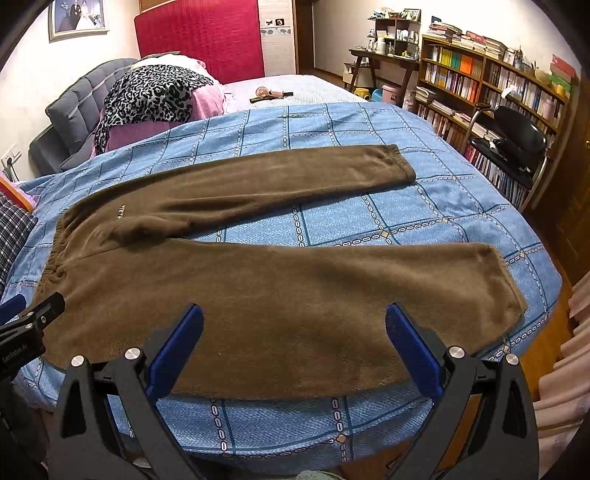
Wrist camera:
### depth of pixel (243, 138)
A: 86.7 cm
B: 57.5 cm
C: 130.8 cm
B

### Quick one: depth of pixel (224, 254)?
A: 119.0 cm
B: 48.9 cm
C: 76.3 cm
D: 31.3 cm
D

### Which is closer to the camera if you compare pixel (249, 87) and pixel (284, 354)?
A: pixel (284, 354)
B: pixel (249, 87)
A

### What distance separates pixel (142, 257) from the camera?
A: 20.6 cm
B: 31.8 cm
B

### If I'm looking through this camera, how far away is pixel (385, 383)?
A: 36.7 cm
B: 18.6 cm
B

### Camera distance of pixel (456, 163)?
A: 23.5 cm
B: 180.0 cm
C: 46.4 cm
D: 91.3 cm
C

